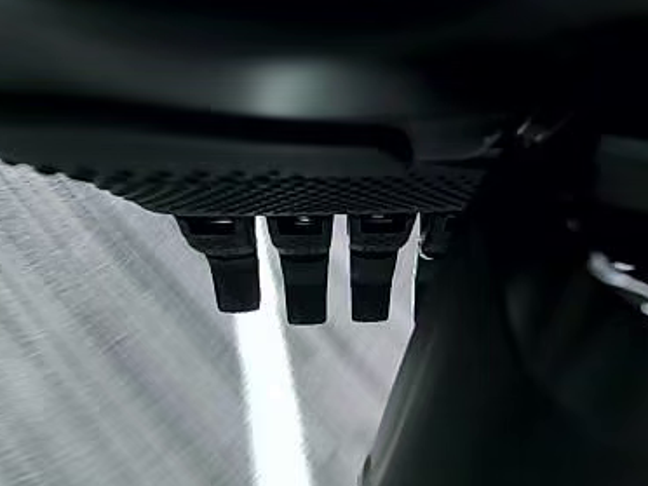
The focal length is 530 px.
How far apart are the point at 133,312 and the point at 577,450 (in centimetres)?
57.8

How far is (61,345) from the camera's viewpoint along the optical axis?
56.0cm

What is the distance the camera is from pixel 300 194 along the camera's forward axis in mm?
87

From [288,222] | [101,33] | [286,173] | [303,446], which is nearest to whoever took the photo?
[101,33]

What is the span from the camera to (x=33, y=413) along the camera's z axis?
20.98 inches

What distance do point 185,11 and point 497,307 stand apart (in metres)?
0.046

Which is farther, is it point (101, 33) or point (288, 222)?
point (288, 222)

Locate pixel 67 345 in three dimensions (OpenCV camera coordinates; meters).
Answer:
(-0.267, 0.108, 0.561)

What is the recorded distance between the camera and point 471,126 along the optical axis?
0.198ft

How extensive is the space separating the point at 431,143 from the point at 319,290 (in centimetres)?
11.0

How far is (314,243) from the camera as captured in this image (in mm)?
144

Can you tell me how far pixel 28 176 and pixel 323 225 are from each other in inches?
23.14

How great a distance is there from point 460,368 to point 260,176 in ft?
0.128

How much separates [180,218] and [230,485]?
0.488 meters

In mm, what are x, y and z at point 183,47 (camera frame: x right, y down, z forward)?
(-14, -19, 54)

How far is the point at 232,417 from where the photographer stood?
561 millimetres

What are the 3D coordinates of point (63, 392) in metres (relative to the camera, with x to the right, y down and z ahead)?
(-0.264, 0.153, 0.544)

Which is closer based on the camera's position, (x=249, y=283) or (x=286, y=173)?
(x=286, y=173)

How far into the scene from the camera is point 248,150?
0.220ft

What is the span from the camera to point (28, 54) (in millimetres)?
55

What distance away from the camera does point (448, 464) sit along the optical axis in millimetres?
69

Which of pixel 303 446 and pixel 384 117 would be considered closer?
pixel 384 117

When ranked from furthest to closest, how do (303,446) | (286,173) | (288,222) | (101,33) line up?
(303,446) → (288,222) → (286,173) → (101,33)
